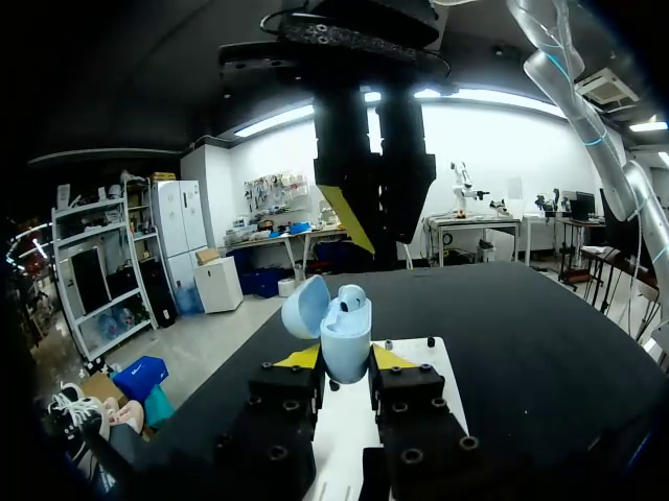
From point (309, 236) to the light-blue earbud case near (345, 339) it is 2.73 m.
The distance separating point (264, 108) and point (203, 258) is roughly 2.32 m.
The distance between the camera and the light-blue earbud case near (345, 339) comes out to 0.09 m.
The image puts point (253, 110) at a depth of 2.52 m.
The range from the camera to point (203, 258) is 2.25 m.
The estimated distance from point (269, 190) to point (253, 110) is 1.37 m.
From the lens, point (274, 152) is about 3.12 m away.
